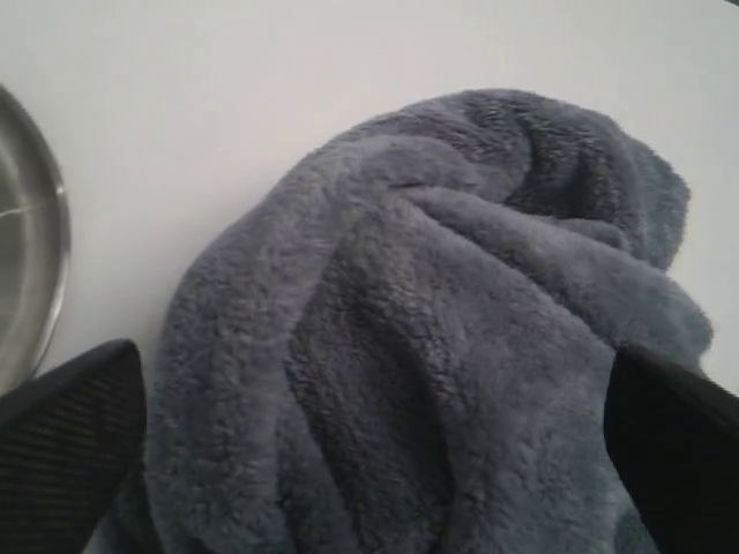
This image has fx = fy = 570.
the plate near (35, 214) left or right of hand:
left
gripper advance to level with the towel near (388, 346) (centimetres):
4.6
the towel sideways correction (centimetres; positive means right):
+0.5
